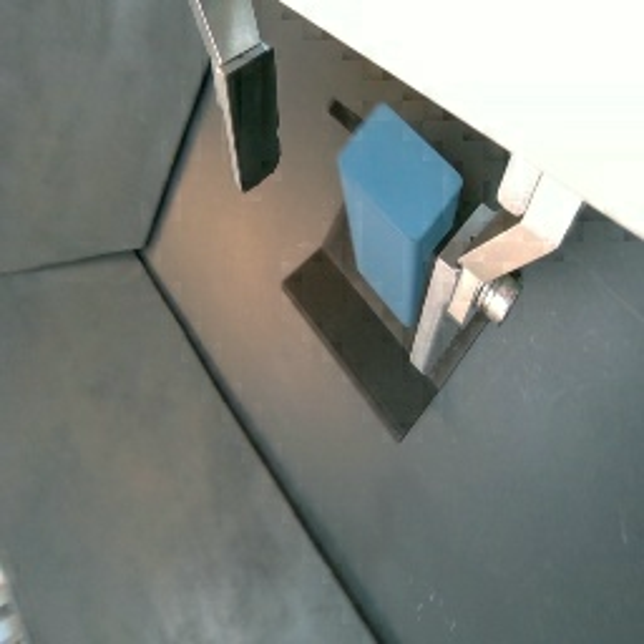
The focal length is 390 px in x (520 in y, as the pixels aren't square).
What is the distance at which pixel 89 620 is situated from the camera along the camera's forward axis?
1.011ft

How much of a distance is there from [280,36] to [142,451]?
0.295 m

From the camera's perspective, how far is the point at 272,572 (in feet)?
1.052

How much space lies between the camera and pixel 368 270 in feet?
0.823

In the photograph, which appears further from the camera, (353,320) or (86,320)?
(86,320)

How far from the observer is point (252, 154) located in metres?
0.156

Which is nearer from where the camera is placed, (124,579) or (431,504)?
(431,504)

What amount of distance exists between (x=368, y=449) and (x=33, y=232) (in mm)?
378

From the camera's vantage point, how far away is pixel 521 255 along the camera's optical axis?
93 millimetres

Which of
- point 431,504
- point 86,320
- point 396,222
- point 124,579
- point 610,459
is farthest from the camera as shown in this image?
point 86,320

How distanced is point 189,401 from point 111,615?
14.1 centimetres

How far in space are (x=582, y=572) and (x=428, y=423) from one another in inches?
4.34

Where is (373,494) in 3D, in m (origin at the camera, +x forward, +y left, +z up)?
(0.308, -0.046, -0.102)

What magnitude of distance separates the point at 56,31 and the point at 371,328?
0.328 m

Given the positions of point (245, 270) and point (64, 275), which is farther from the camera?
point (64, 275)

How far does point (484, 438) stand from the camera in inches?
10.30

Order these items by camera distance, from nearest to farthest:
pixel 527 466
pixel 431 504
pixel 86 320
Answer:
pixel 527 466 < pixel 431 504 < pixel 86 320

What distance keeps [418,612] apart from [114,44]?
0.432 meters

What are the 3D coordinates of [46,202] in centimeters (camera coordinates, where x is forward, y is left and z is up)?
(39.4, 27.2, 9.1)

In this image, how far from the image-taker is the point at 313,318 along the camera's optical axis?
28.1 centimetres

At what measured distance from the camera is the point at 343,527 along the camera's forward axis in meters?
0.324

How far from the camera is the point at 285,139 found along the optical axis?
1.061 ft

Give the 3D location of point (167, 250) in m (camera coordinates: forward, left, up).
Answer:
(0.408, 0.154, 0.056)
